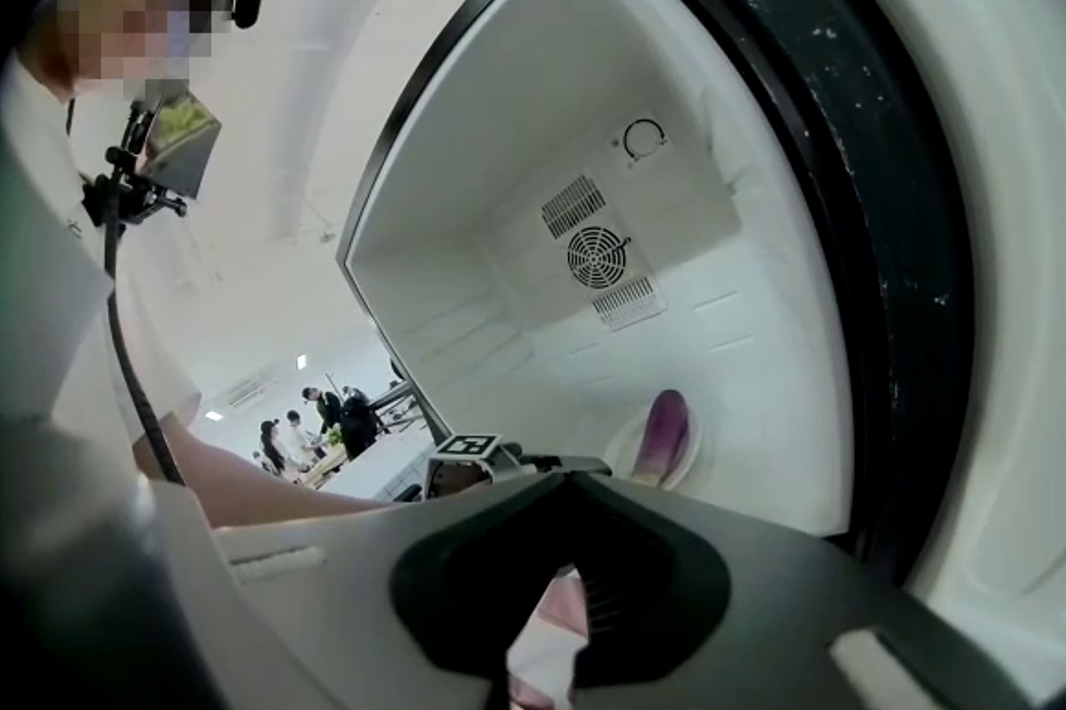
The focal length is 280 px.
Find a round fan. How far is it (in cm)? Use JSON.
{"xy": [594, 249], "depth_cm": 36.5}
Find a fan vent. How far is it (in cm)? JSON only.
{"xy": [578, 201], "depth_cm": 34.5}
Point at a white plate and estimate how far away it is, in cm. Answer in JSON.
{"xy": [622, 453], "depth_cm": 38.7}
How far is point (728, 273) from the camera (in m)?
0.301
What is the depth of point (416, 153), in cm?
18.4
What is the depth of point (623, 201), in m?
0.320
